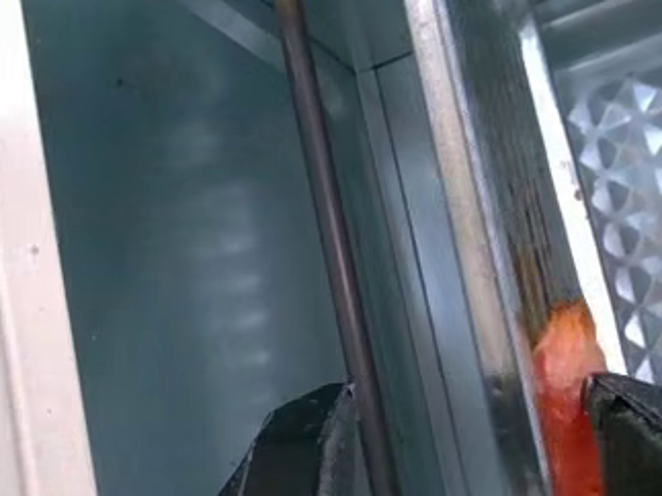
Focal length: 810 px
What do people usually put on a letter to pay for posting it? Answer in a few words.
a postage stamp
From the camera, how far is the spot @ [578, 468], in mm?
101 millimetres
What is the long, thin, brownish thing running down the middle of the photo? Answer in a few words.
a metal rod
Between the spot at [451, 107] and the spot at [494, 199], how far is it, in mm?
13 millimetres
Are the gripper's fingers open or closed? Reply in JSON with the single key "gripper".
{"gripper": "open"}
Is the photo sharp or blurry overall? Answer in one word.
Blurry
